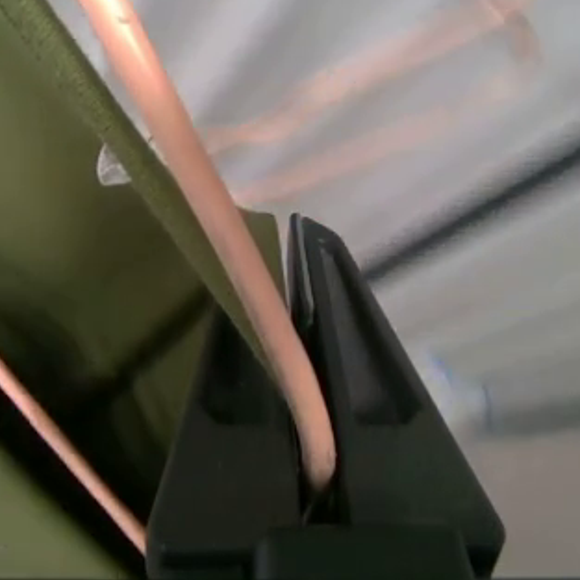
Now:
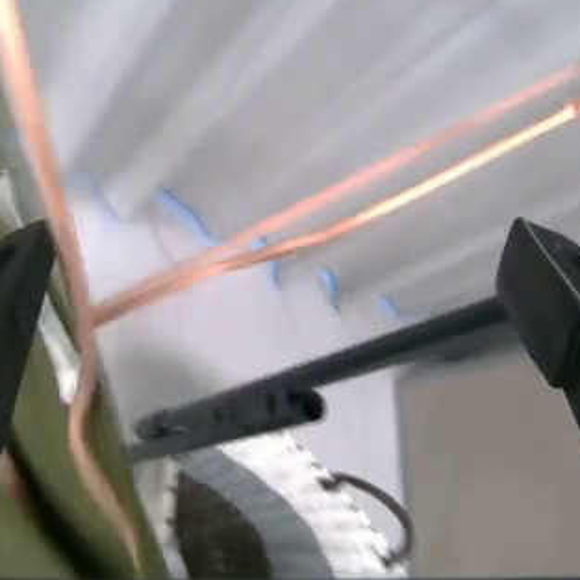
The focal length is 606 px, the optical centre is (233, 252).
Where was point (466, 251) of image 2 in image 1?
[520, 311]
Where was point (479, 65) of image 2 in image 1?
[537, 120]
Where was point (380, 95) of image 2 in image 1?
[443, 141]
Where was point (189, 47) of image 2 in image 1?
[275, 78]
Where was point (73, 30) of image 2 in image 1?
[179, 56]
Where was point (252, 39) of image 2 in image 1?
[330, 76]
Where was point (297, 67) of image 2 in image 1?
[368, 107]
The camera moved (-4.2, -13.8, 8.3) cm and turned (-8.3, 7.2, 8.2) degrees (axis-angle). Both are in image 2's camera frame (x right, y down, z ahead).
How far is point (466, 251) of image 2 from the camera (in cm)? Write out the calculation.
Same point in image 1: (520, 311)
Lens distortion: small
Without the rotation = (520, 311) rotated by (8.3, -7.2, -8.2) degrees = (431, 188)
Disparity in y = 188 - 251 = -63 px
Pixels from centre = 188 - 252 = -64 px
Depth = (focal length * move down - pixels from centre * move ahead) / disparity = (606 * (-13.8) - (-64) * 8.3) / (-63) = (-8362.8 - (-531.2)) / (-63) = -7831.6 / (-63) = 124.3 cm
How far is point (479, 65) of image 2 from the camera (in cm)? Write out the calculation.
Same point in image 1: (537, 120)
Lens distortion: small
Without the rotation = (537, 120) rotated by (8.3, -7.2, -8.2) degrees = (431, -3)
Disparity in y = -3 - 65 = -68 px
Pixels from centre = -3 - 252 = -255 px
Depth = (focal length * move down - pixels from centre * move ahead) / disparity = (606 * (-13.8) - (-255) * 8.3) / (-68) = (-8362.8 - (-2116.5)) / (-68) = -6246.3 / (-68) = 91.9 cm
